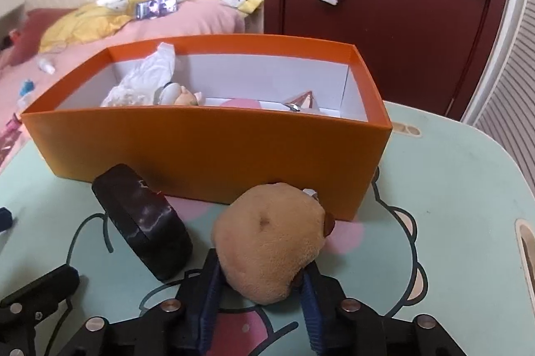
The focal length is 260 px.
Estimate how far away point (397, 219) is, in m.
0.15
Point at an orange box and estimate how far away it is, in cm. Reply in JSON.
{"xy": [209, 151], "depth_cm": 12.1}
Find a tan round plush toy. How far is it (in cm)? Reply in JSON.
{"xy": [272, 231], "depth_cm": 9.9}
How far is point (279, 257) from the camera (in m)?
0.10
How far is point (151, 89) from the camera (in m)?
0.20
